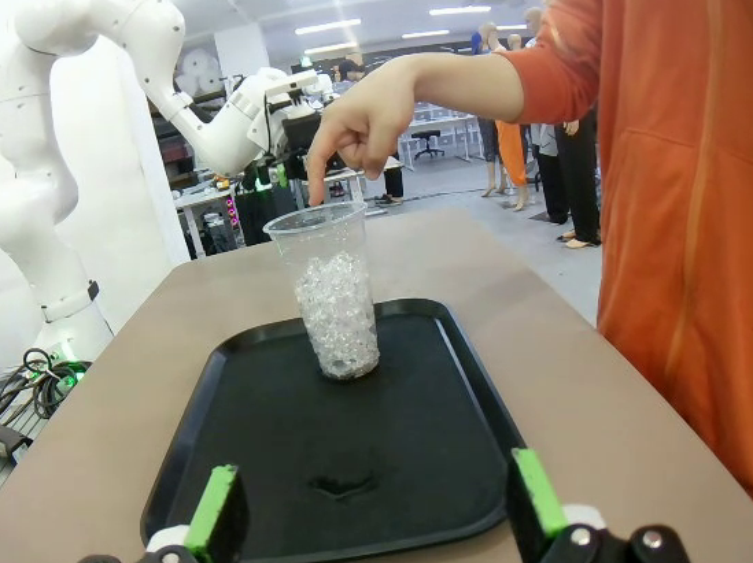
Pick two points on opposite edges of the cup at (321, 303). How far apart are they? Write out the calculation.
Real span ~ 14.5 cm
Opposite edges: (314, 209), (328, 376)
Span in pixels = sqrt((328 - 314)**2 + (376 - 209)**2) = 168 px
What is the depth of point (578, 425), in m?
0.30
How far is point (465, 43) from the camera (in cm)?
506.6
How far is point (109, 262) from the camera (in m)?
1.89
